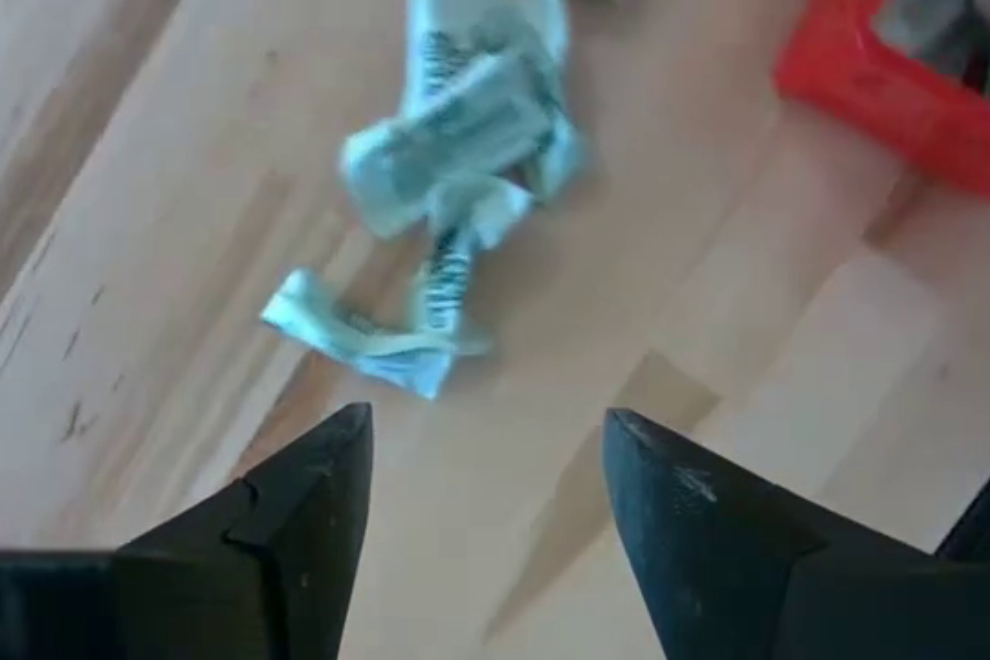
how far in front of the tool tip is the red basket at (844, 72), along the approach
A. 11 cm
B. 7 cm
B
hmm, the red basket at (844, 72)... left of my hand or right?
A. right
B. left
A
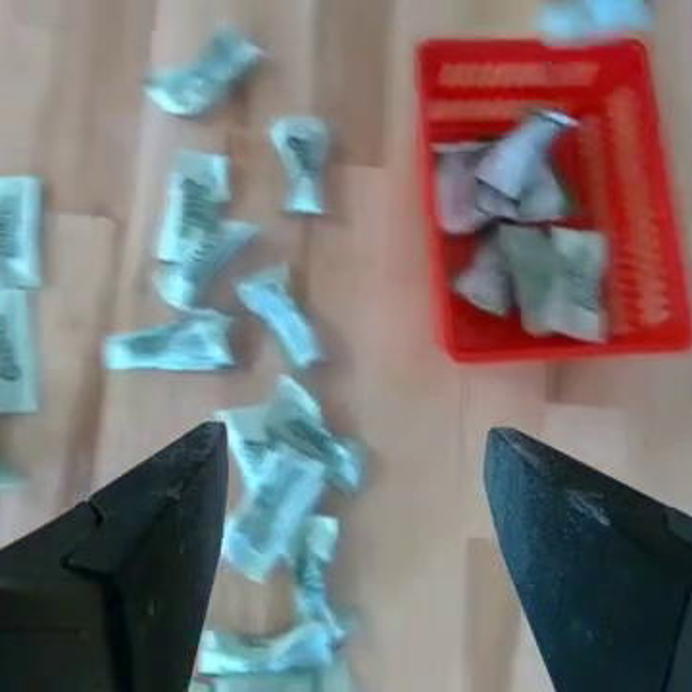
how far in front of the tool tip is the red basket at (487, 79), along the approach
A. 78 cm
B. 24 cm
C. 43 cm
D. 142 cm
B
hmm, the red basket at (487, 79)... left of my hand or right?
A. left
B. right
B
